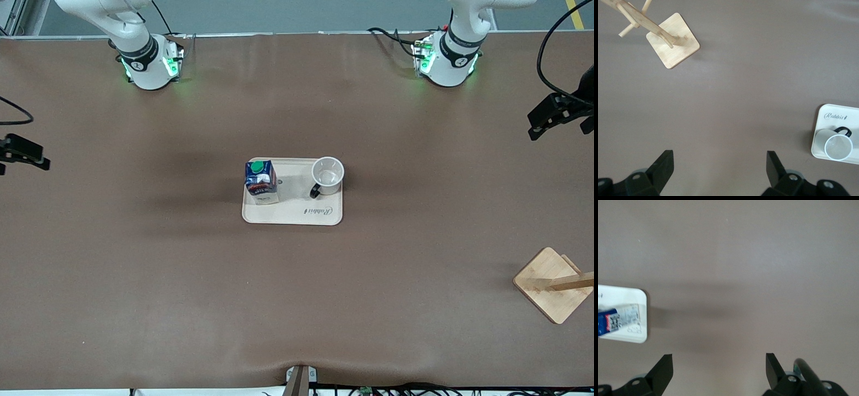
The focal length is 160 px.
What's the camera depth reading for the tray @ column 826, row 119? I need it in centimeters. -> 62.0
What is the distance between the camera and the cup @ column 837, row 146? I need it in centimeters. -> 60.2
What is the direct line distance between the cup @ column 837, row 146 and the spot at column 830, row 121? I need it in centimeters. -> 9.5
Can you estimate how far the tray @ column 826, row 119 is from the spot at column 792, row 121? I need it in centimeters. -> 13.2
